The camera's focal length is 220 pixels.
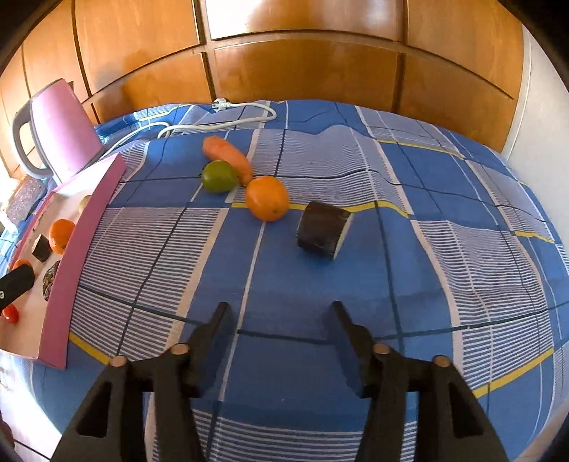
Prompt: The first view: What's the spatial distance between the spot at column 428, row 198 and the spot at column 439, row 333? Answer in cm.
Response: ~14.6 centimetres

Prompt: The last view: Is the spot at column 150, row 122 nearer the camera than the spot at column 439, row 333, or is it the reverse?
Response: Pretty sure it's the spot at column 439, row 333.

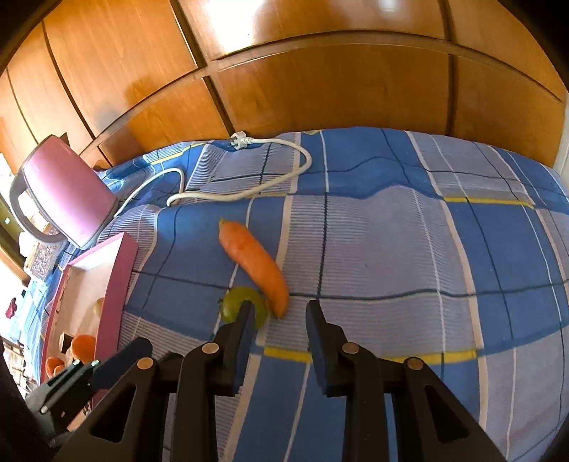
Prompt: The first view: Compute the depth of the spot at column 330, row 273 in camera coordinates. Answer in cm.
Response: Its depth is about 13.9 centimetres.

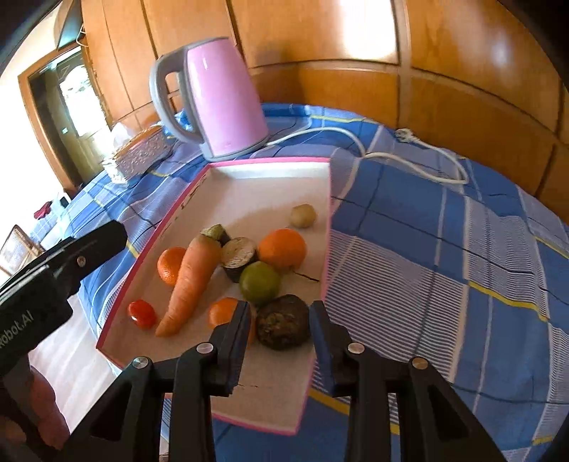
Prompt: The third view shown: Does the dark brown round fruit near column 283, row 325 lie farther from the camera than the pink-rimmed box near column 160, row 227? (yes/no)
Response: No

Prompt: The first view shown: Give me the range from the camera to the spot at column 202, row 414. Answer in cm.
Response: Somewhere near 8.6 centimetres.

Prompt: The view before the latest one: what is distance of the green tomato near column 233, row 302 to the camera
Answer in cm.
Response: Close to 14.7 centimetres.

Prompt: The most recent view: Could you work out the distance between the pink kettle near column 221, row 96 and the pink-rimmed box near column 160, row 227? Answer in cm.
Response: Approximately 24.2 centimetres.

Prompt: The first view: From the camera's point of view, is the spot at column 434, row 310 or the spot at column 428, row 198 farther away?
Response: The spot at column 428, row 198, it's more distant.

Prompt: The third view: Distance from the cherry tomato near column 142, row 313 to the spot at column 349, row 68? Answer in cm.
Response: Around 52.8 centimetres, point to point.

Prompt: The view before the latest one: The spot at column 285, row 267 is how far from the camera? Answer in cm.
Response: Around 18.4 centimetres.

